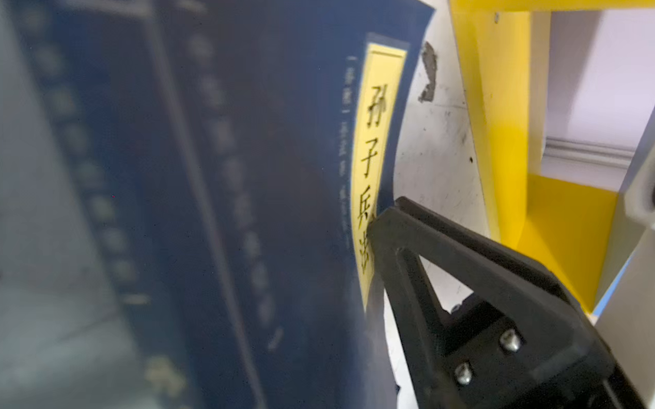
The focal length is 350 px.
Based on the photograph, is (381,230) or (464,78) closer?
(381,230)

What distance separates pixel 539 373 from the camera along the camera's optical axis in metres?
0.108

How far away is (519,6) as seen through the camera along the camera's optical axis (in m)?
0.157

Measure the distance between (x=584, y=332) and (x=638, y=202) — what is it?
6.2cm

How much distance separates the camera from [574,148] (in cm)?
68.0

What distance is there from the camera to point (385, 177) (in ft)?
0.491

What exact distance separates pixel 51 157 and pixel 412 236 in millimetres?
108

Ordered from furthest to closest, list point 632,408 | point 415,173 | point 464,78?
1. point 464,78
2. point 415,173
3. point 632,408

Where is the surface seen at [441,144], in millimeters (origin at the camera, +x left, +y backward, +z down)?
(-73, -215, -36)

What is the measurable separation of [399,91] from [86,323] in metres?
0.117

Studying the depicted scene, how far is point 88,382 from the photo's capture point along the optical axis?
0.084m

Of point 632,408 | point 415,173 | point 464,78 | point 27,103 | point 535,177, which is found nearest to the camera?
point 27,103

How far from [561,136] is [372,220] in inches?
28.27

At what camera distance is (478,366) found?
124 mm

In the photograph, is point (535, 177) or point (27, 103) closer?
point (27, 103)

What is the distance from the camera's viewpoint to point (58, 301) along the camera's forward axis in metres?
0.075

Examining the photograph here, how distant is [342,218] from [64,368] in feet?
0.261

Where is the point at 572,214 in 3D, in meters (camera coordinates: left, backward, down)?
(-0.411, -0.548, 0.015)

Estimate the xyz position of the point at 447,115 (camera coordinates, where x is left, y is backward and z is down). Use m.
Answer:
(-0.076, -0.212, -0.052)

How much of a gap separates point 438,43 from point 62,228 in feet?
0.567

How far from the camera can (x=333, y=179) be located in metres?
0.113

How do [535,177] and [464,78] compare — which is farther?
[535,177]

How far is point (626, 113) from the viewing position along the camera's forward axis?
1.817ft
